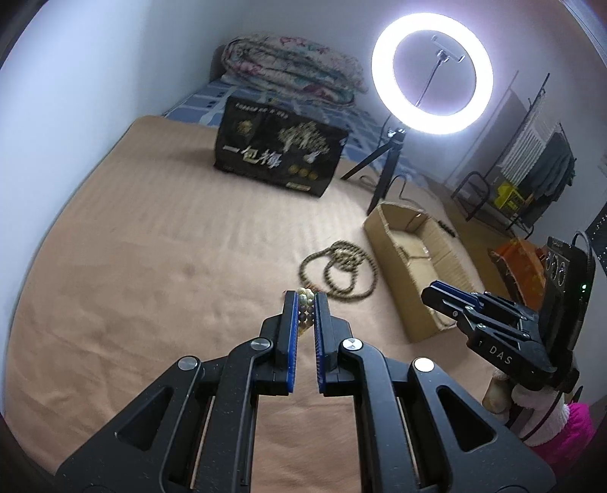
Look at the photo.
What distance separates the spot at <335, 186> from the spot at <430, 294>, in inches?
15.5 in

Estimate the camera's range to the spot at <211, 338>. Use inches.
9.1 in

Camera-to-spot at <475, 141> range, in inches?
65.9 in

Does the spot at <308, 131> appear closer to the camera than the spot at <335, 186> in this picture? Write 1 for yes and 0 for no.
1

